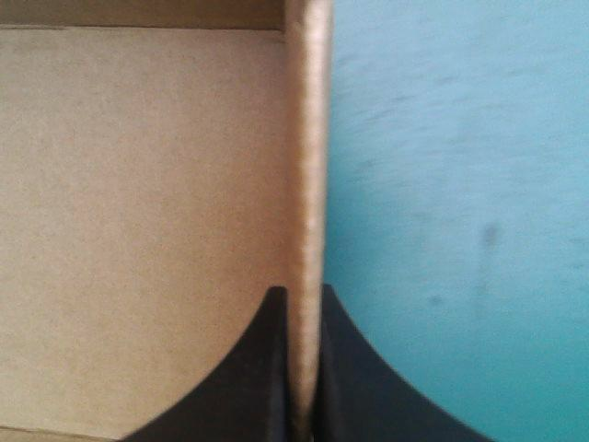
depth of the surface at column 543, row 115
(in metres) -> 0.211 metres
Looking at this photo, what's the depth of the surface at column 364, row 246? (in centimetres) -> 22.3 centimetres
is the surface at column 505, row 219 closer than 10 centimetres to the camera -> nope
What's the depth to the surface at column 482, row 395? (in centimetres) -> 22.7 centimetres
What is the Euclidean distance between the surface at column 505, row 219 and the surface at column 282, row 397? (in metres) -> 0.178 metres
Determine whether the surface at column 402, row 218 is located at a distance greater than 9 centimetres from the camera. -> yep
